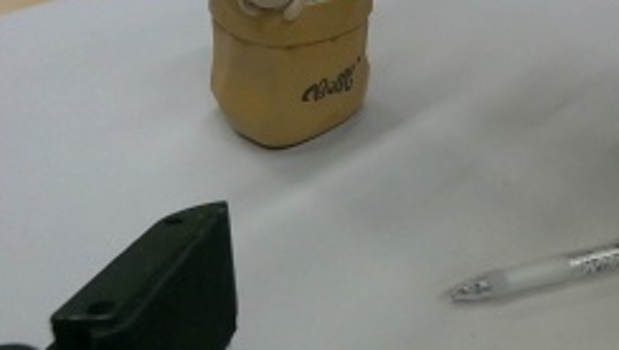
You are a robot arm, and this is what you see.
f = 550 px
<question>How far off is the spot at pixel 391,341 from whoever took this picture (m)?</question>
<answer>0.211</answer>
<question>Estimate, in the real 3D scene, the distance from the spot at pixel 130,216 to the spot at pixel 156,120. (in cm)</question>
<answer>7.0</answer>
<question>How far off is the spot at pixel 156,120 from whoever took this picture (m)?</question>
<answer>0.313</answer>
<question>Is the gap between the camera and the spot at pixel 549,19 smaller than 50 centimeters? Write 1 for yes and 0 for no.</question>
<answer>1</answer>
